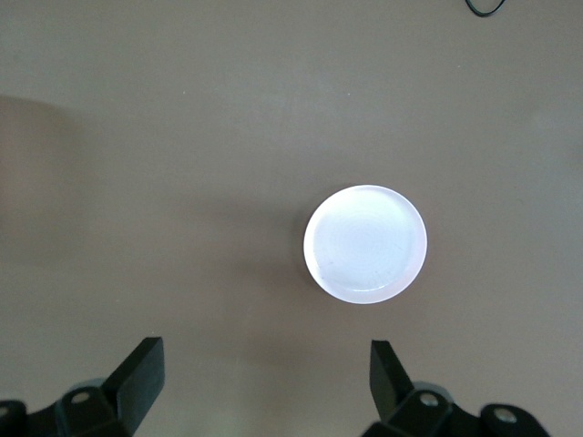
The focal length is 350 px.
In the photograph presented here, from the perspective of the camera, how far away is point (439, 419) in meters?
0.096

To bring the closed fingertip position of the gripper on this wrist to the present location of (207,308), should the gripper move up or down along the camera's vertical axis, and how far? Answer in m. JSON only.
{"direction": "down", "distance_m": 0.085}

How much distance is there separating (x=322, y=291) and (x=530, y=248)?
332 mm

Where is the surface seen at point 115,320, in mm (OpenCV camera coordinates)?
(-297, 167, 582)

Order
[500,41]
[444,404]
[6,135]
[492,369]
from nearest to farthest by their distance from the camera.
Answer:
[444,404], [500,41], [6,135], [492,369]

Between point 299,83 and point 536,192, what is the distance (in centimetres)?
39.4

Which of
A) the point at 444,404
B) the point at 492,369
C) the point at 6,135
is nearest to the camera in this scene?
the point at 444,404

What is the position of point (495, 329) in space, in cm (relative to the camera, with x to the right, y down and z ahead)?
(32.9, 17.9, 57.1)

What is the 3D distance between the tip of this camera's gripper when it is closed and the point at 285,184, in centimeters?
39.1

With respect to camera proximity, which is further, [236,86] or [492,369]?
[492,369]

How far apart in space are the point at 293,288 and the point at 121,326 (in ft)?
0.970

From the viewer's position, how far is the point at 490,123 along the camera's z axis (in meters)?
0.516

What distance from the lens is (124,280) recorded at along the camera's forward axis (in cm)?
57.0

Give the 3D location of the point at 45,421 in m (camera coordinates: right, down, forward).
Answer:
(-0.070, 0.057, 0.099)

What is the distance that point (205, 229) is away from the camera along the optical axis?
1.816 feet

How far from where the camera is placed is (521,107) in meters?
0.512

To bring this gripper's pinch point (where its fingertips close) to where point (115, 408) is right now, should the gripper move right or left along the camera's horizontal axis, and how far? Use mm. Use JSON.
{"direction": "left", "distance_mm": 45}

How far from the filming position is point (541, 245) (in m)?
0.546

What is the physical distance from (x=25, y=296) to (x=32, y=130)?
0.271m

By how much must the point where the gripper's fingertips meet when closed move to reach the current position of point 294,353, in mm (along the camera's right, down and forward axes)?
(12, 163, 422)

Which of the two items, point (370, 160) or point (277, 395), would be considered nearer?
point (370, 160)

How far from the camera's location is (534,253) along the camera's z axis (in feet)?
1.799

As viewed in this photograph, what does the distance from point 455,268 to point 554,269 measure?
0.157 meters

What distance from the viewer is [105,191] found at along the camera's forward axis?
1.793ft

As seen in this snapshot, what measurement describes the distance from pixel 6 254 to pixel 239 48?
49.5 cm

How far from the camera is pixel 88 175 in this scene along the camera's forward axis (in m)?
0.543

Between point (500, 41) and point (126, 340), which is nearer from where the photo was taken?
point (500, 41)
